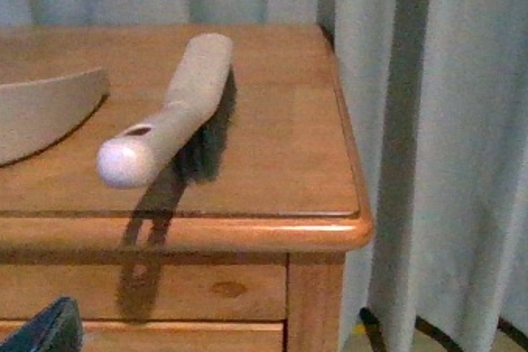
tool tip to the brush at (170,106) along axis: 25.7 cm
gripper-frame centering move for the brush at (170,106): left by 7.0 cm and down by 7.2 cm
